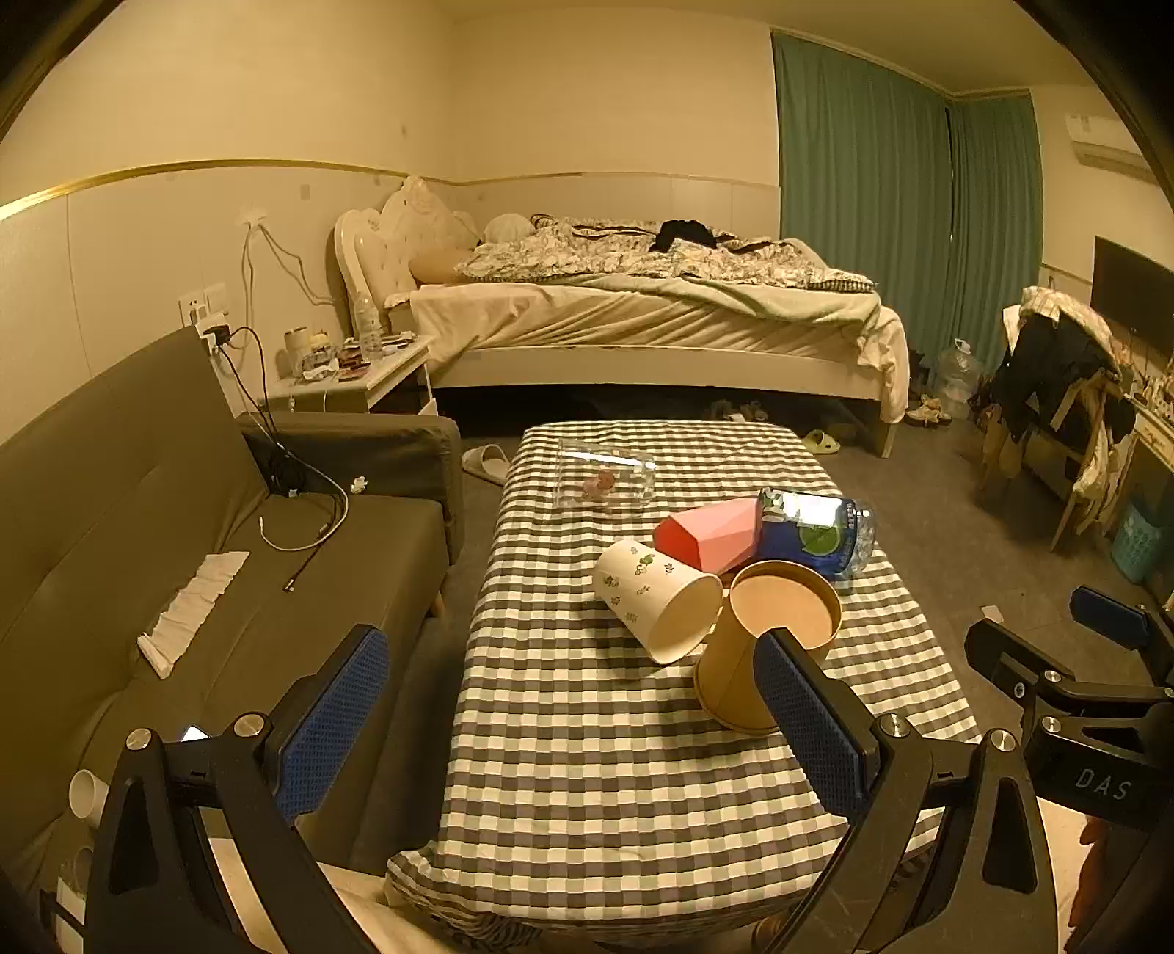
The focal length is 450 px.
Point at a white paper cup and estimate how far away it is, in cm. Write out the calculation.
Pixel: (656, 609)
Endpoints: (635, 638), (671, 557)
Apparent size = sqrt((671 - 635)**2 + (638 - 557)**2) = 89 px
Actual size ~ 6.1 cm
Distance = focal length * actual size / apparent size = 450 * 6.1 / 89 = 30.8 cm
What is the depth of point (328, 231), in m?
1.218
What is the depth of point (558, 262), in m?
1.433
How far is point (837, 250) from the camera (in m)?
2.368
